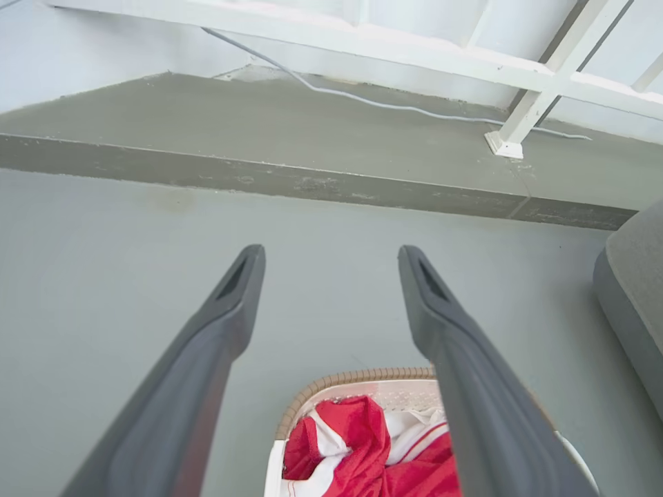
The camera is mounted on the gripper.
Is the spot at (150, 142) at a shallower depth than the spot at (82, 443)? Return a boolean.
False
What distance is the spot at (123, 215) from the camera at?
Around 517 mm
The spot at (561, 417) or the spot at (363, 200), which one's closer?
The spot at (561, 417)
